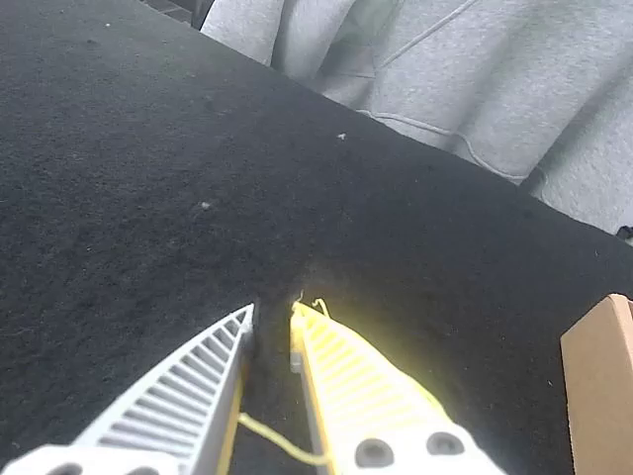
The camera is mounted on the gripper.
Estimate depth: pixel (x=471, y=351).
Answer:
26.6 centimetres
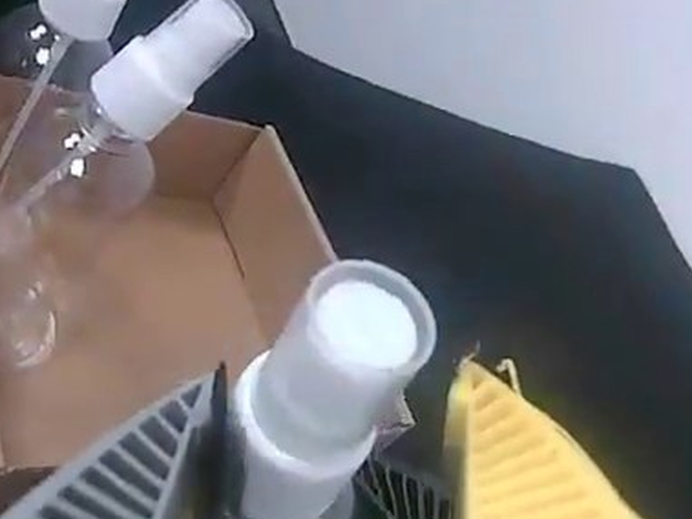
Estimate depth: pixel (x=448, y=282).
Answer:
48.4 centimetres
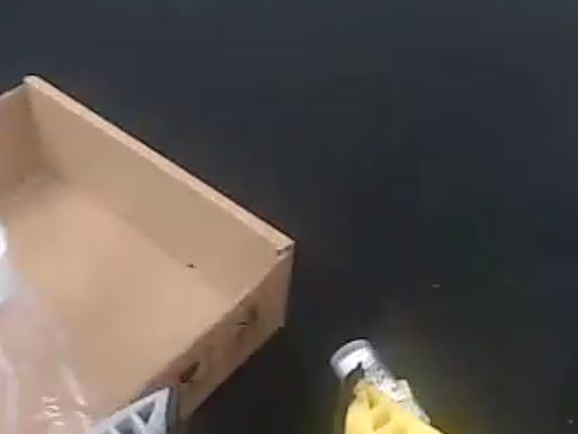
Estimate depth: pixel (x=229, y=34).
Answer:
49.3 centimetres
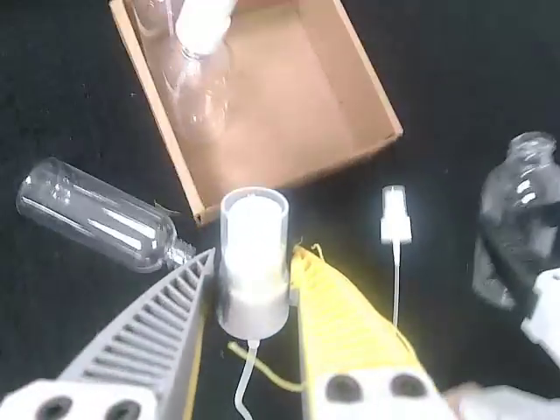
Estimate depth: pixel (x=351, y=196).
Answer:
33.8 centimetres
